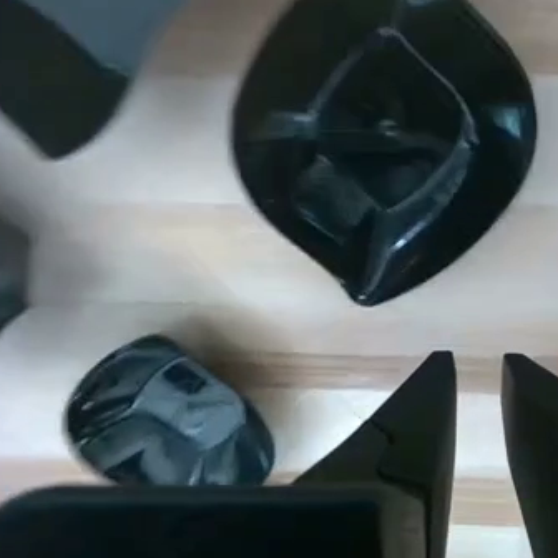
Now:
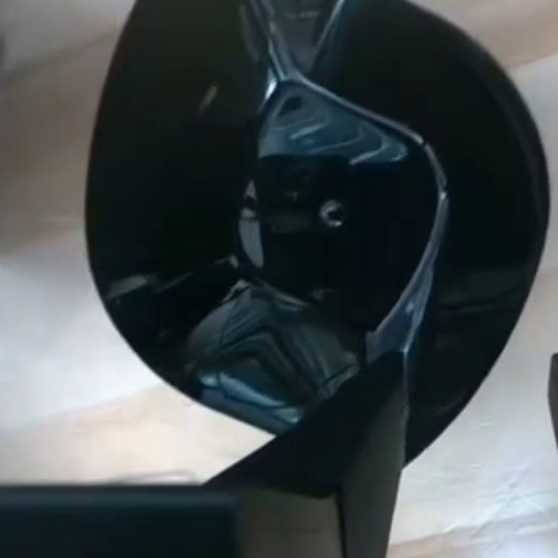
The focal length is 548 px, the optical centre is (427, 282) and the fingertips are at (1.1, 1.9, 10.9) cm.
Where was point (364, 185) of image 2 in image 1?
[415, 114]
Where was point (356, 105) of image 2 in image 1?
[427, 63]
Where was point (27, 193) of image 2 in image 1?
[182, 44]
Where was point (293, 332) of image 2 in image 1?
[342, 191]
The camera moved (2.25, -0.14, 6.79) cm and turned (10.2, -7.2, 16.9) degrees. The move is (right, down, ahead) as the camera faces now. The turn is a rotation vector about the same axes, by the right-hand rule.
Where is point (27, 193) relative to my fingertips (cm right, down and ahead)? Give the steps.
Same point in image 1: (182, 44)
Lens distortion: small
With the camera's turn undone = (182, 44) rotated by (-10.2, 7.2, -16.9) degrees = (230, 223)
Disparity in x = 230 - 27 = 203 px
Pixels from centre = 230 - 427 = -197 px
Depth = (focal length × move right - pixels from centre × move ahead) / disparity = (548 × 2.25 - (-197) × 6.79) / 203 = (1233 - (-1337.63)) / 203 = 2570.63 / 203 = 12.7 cm
Right of the camera = (x - centre x) × depth / focal length = (27 - 427) × 12.7 / 548 = -9.3 cm
Down from the camera = (y - centre y) × depth / focal length = (193 - 282) × 12.7 / 548 = -2.1 cm
From the fingertips = (right, down, depth) - fingertips = (-9.3, -2.1, 12.7) - (1.1, 1.9, 10.9) = (-10.4, -4.0, 1.8) cm
Between the fingers? no
